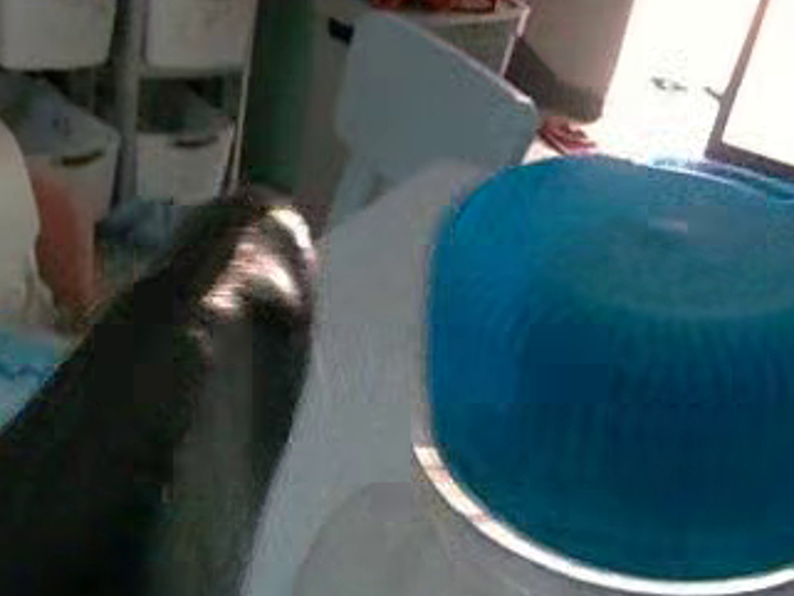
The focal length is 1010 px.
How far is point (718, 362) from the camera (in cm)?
7.7
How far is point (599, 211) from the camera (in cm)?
8.2
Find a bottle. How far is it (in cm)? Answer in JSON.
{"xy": [666, 290], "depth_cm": 7.8}
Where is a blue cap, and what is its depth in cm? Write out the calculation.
Pixel: (666, 347)
Endpoints: (636, 575), (684, 172)
Size in pixels = sqrt((684 - 636)^2 + (575 - 172)^2) = 406 px
Actual size: about 3.3 cm
Depth = focal length * actual size / size in pixels = 1010 * 3.3 / 406 = 8.2 cm
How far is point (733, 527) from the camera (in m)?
0.079
